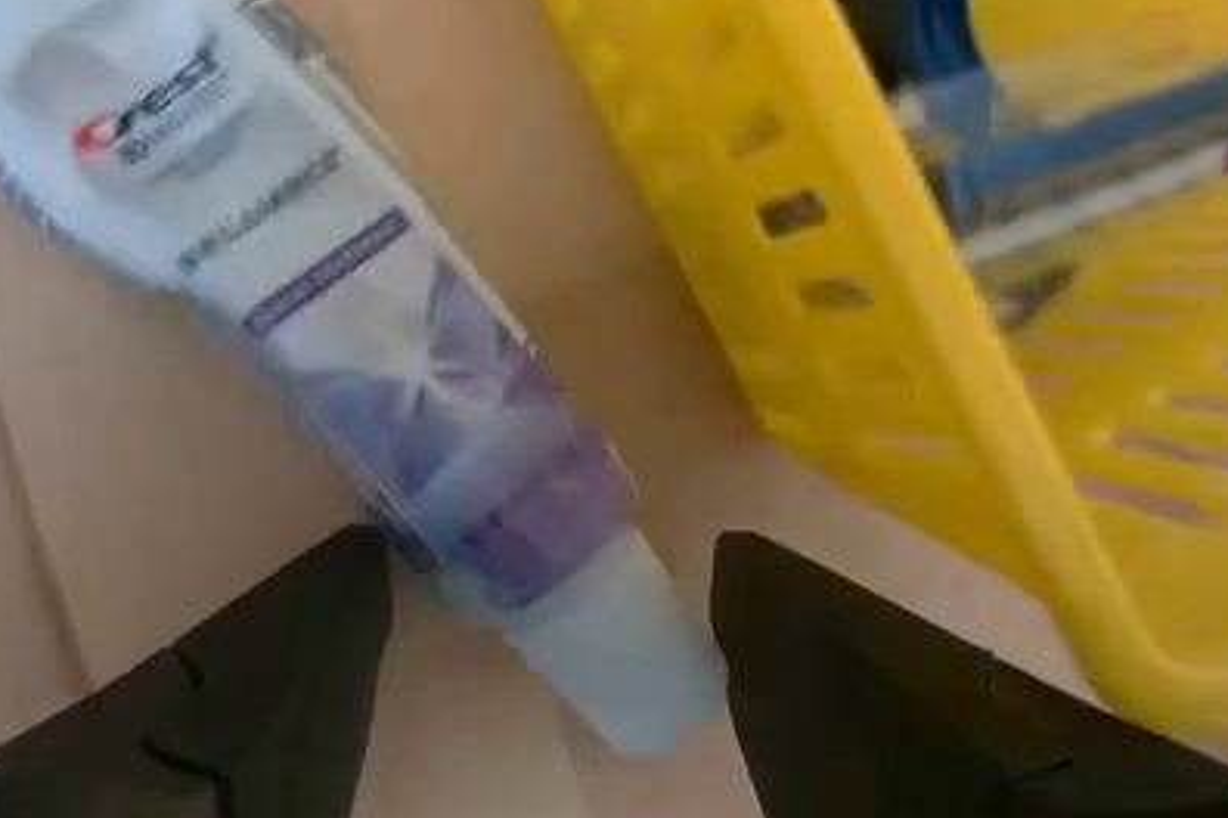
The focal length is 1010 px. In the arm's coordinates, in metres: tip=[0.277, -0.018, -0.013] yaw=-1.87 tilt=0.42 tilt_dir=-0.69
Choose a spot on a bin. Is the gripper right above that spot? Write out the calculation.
Bin: pixel (1183, 450)
Where the gripper would land: (566, 565)
Error right in the image: about 0.047 m
Error up in the image: about 0.013 m
Image right, in the arm's axes = (cos(yaw), sin(yaw)) = (cos(-1.87), sin(-1.87)) = (-0.295, -0.956)
Image up, in the arm's axes = (-sin(yaw), cos(yaw)) = (0.956, -0.295)
Move = error right * image right + error up * image up = 0.047 * (-0.295, -0.956) + 0.013 * (0.956, -0.295) = (-0.001, -0.049) m
Target = tip + move = (0.277, -0.018) + (-0.001, -0.049) = (0.276, -0.067) m
Distance to move = sqrt((-0.001)^2 + (-0.049)^2) = 0.049 m
Lined up (within 0.02 m)? 0.049 >= 0.02, so no
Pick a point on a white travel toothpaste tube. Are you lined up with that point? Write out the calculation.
White travel toothpaste tube: pixel (100, 48)
Where the gripper would land: (566, 565)
Error right in the image: about -0.046 m
Error up in the image: about 0.048 m
Image right, in the arm's axes = (cos(yaw), sin(yaw)) = (cos(-1.87), sin(-1.87)) = (-0.295, -0.956)
Image up, in the arm's axes = (-sin(yaw), cos(yaw)) = (0.956, -0.295)
Move = error right * image right + error up * image up = -0.046 * (-0.295, -0.956) + 0.048 * (0.956, -0.295) = (0.059, 0.030) m
Target = tip + move = (0.277, -0.018) + (0.059, 0.030) = (0.336, 0.012) m
Distance to move = sqrt(0.059^2 + 0.030^2) = 0.066 m
Lined up (within 0.02 m)? 0.066 >= 0.02, so no
